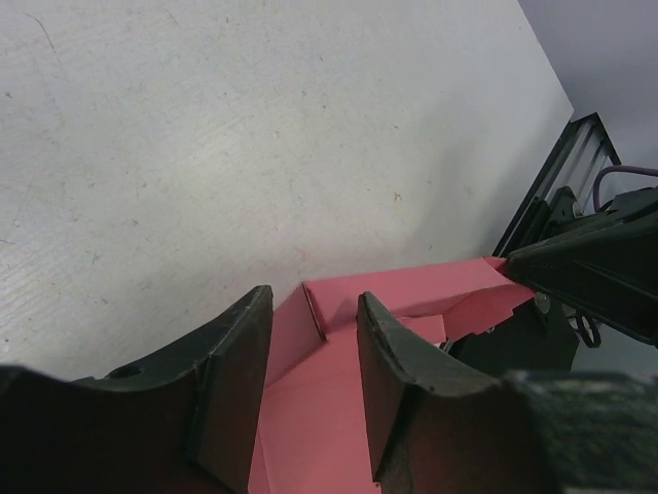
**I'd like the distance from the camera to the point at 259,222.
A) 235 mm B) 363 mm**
A) 235 mm

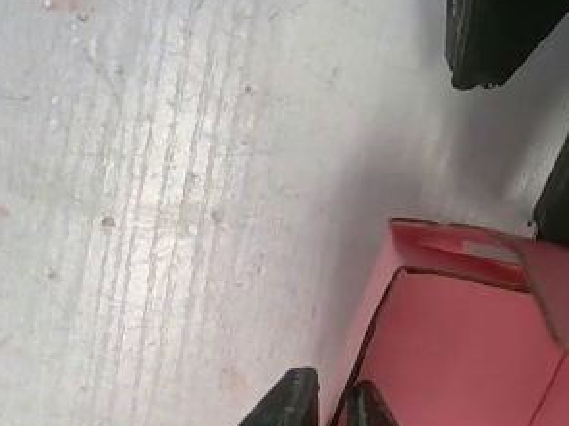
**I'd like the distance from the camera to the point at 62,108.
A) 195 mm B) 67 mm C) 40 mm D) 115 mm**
A) 195 mm

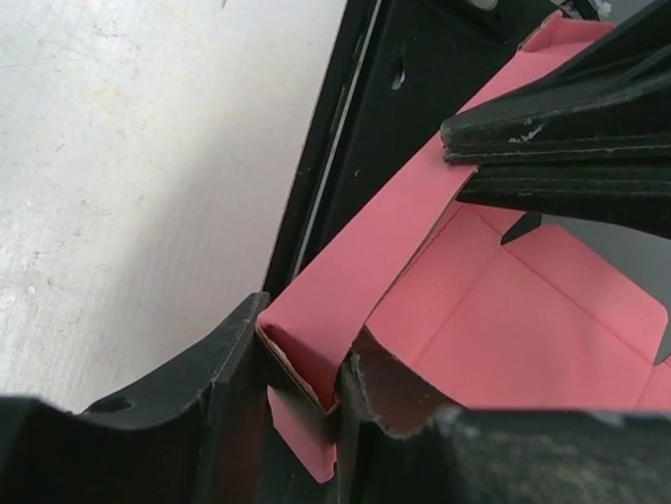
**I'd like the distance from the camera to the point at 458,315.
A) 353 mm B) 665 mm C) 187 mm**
C) 187 mm

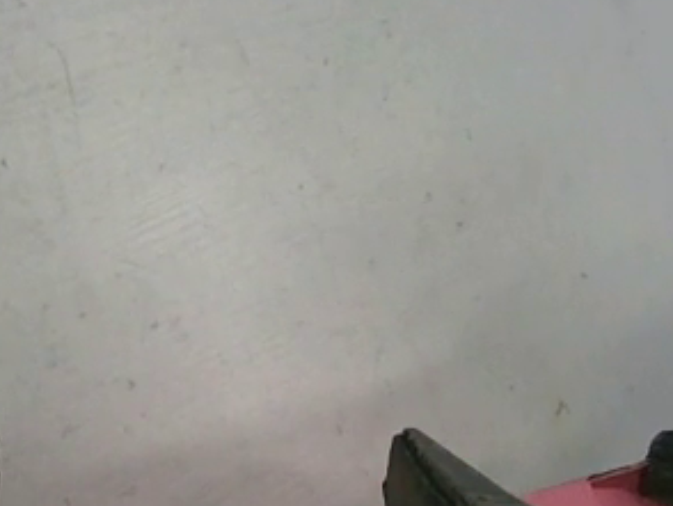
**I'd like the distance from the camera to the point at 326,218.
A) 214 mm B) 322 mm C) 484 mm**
B) 322 mm

